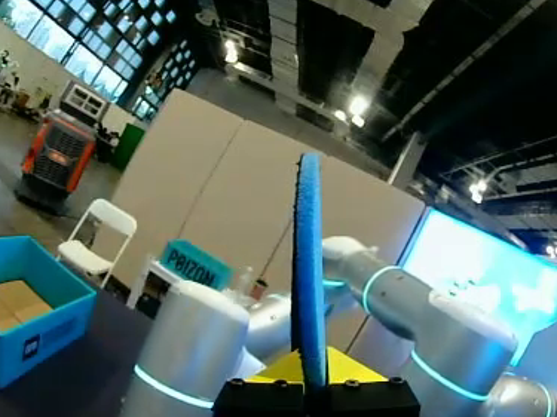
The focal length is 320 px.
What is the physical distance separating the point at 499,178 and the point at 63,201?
7.74 m

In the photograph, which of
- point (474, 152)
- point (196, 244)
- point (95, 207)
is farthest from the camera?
point (474, 152)

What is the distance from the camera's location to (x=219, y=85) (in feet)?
24.87

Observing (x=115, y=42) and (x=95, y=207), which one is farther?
(x=115, y=42)

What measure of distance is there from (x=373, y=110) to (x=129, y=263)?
231.67 inches

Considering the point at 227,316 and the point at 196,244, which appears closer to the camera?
the point at 227,316

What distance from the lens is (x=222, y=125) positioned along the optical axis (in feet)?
8.26

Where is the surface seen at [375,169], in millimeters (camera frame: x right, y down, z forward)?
(2237, -923, 7066)

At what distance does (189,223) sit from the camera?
8.010 ft

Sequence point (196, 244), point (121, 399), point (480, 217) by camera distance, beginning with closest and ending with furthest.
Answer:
point (121, 399), point (196, 244), point (480, 217)

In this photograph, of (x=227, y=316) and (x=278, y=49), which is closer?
(x=227, y=316)

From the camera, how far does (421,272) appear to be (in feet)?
5.83

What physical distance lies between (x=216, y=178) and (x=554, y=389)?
2.42 metres

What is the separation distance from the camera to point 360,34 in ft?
16.11

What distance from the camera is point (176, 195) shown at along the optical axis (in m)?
2.49

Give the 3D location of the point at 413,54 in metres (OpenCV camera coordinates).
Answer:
(2.202, -2.690, 4.534)

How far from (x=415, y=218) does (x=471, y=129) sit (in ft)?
14.52

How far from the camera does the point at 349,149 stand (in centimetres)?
716.1

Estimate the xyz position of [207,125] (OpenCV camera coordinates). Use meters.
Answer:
(-0.609, -0.698, 2.537)

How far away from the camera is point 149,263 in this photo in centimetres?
174.8

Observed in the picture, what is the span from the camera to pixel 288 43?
239.96 inches

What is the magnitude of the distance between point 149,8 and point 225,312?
340.22 inches

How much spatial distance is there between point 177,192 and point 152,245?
489mm
